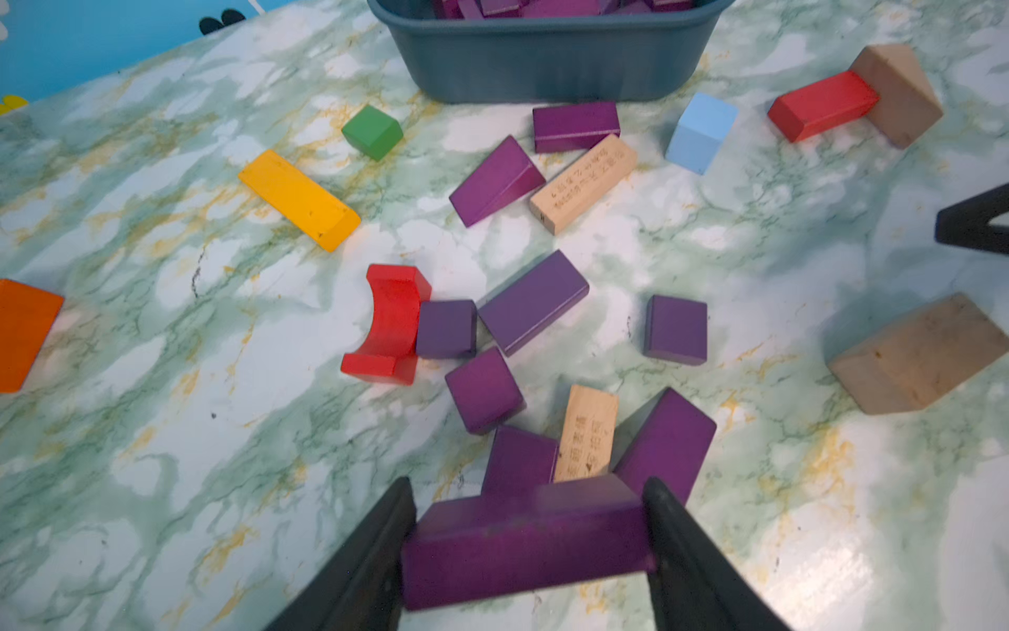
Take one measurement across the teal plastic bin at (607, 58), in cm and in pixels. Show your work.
Real size ~ 20.4 cm
Edges: (400, 51), (702, 51)
Apparent size = 702 - 400 = 302 px
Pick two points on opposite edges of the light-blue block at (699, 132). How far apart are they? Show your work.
Real size ~ 2.9 cm
Edges: (678, 122), (721, 143)
Apparent size = sqrt((721 - 678)**2 + (143 - 122)**2) = 48 px
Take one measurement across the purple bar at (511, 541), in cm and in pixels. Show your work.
Real size ~ 5.8 cm
Edges: (401, 560), (645, 519)
Apparent size = sqrt((645 - 401)**2 + (560 - 519)**2) = 247 px
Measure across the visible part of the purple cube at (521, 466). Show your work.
Real size ~ 2.9 cm
Edges: (489, 458), (552, 474)
Apparent size = sqrt((552 - 489)**2 + (474 - 458)**2) = 65 px
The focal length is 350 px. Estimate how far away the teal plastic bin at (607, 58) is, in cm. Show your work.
Distance from the camera = focal length * real size / apparent size = 350 * 20.4 / 302 = 23.6 cm
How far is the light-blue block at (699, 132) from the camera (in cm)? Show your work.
Distance from the camera = focal length * real size / apparent size = 350 * 2.9 / 48 = 21.1 cm
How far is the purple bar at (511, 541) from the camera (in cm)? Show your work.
Distance from the camera = focal length * real size / apparent size = 350 * 5.8 / 247 = 8.2 cm
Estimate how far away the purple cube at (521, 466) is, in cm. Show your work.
Distance from the camera = focal length * real size / apparent size = 350 * 2.9 / 65 = 15.6 cm
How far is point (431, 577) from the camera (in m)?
0.081
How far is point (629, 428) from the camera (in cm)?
18.9
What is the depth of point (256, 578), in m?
0.173
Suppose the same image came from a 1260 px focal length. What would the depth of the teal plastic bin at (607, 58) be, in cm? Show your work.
Distance from the camera = focal length * real size / apparent size = 1260 * 20.4 / 302 = 85.1 cm
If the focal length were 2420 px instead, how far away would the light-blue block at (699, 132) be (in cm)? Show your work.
Distance from the camera = focal length * real size / apparent size = 2420 * 2.9 / 48 = 146.2 cm
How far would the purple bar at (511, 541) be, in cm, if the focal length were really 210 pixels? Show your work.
Distance from the camera = focal length * real size / apparent size = 210 * 5.8 / 247 = 4.9 cm
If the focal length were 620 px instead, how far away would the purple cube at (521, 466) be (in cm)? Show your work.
Distance from the camera = focal length * real size / apparent size = 620 * 2.9 / 65 = 27.7 cm
